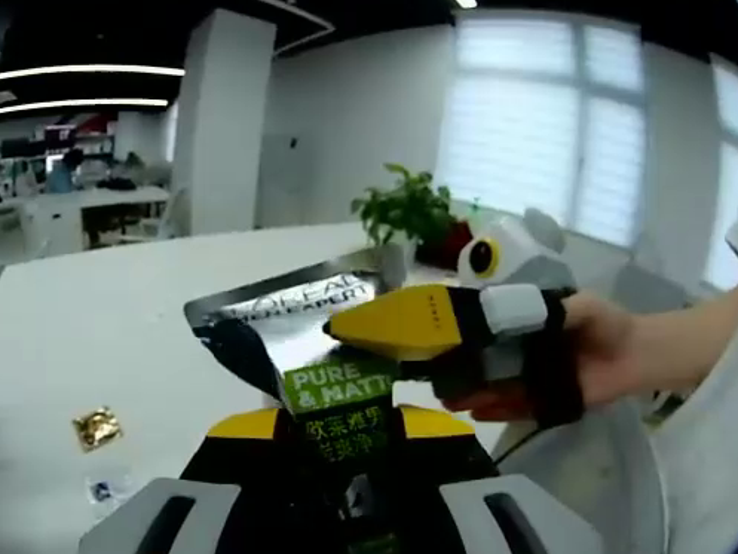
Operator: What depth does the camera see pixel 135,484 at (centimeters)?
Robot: 21.3
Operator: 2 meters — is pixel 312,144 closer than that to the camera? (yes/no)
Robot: No.
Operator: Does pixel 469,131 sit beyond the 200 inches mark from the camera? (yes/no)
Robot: No.
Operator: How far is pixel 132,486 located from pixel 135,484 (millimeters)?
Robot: 4
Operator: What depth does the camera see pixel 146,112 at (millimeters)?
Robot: 4082
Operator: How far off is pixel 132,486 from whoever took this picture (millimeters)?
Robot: 210
